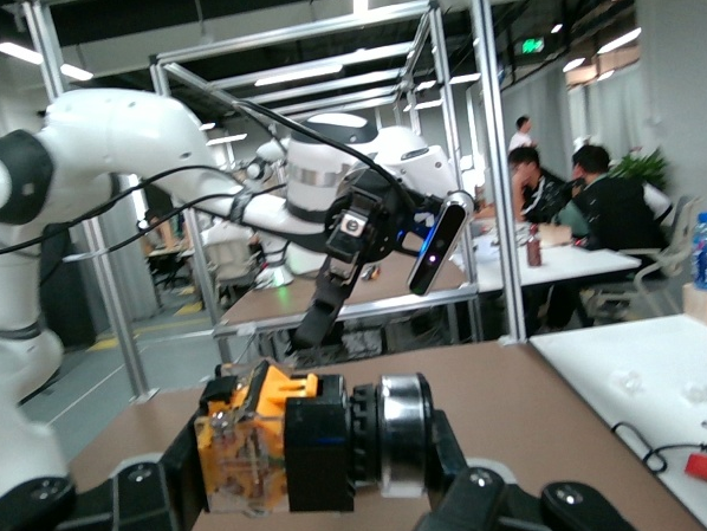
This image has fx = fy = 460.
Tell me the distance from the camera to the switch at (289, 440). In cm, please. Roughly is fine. 12
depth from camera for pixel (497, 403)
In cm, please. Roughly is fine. 104
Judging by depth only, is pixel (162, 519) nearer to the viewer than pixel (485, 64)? Yes.
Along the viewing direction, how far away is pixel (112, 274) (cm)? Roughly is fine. 136
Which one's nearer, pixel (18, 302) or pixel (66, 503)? pixel (66, 503)
